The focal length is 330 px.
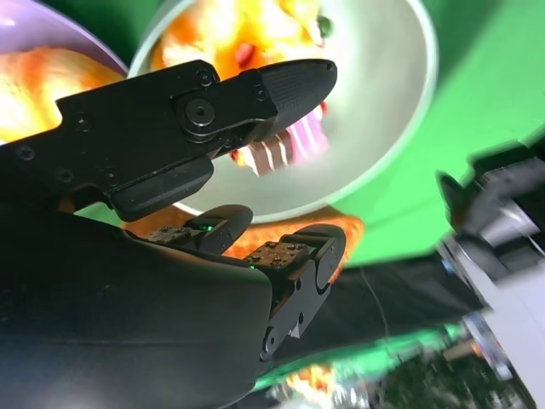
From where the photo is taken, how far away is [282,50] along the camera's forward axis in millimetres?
208

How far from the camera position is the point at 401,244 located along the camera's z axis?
2.165 feet

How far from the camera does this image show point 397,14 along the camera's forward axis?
0.209 metres

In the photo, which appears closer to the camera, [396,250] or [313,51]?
[313,51]

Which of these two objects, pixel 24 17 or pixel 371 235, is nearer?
pixel 24 17

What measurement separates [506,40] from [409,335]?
0.880m

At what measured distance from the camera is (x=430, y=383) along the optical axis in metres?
3.556

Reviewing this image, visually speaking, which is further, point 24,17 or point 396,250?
point 396,250

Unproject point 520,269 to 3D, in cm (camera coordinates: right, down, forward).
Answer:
(21.4, 5.8, 28.8)

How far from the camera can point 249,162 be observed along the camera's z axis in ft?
0.860

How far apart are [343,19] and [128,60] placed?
0.165 meters

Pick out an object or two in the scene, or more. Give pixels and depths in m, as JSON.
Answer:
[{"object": "bowl", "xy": [382, 110], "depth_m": 0.270}]

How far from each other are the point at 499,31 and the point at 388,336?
86.8 cm

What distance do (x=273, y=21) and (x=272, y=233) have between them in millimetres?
195

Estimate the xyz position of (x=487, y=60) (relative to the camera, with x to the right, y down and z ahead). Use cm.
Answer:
(21.7, -14.9, 33.8)

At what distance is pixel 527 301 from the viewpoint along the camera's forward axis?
2208 millimetres

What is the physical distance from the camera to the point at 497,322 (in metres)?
2.411

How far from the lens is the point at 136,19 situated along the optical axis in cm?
22.1
